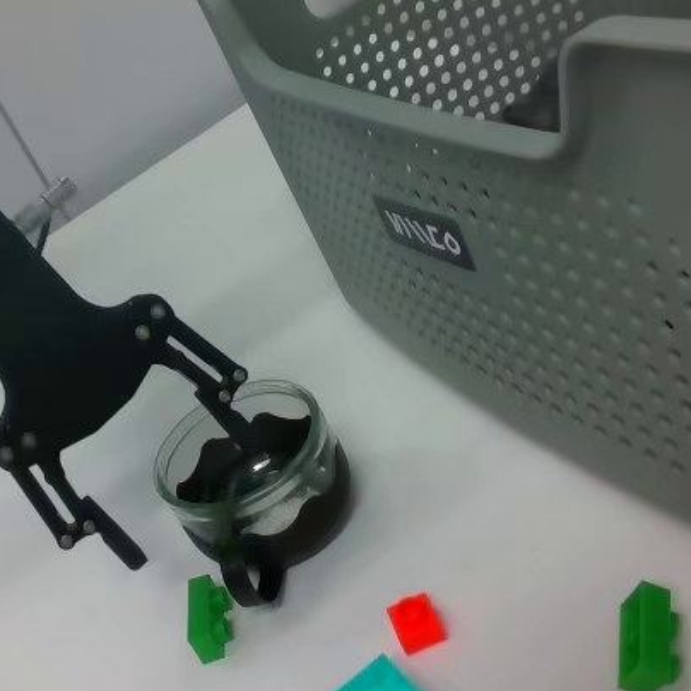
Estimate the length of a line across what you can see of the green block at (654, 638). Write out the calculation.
True size ≈ 1.6 cm
Edge pixels: (620, 638), (674, 638)
Size in the image = 674 - 620 = 54 px
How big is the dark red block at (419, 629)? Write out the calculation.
True size ≈ 1.7 cm
Edge pixels: (407, 599), (427, 646)
Size in the image = √((427 - 407)² + (646 - 599)²) = 51 px
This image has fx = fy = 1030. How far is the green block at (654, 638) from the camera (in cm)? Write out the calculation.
Distance from the camera = focal length × true size / size in the image = 1030 × 1.6 / 54 = 30.5 cm
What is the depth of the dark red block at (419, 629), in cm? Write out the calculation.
Distance from the camera = focal length × true size / size in the image = 1030 × 1.7 / 51 = 34.3 cm
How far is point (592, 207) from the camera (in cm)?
28.6
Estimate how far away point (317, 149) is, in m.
0.43
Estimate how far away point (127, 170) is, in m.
0.86
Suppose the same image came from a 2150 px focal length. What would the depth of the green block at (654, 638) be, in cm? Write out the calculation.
Distance from the camera = focal length × true size / size in the image = 2150 × 1.6 / 54 = 63.7 cm
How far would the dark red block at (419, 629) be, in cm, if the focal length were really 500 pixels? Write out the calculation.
Distance from the camera = focal length × true size / size in the image = 500 × 1.7 / 51 = 16.7 cm
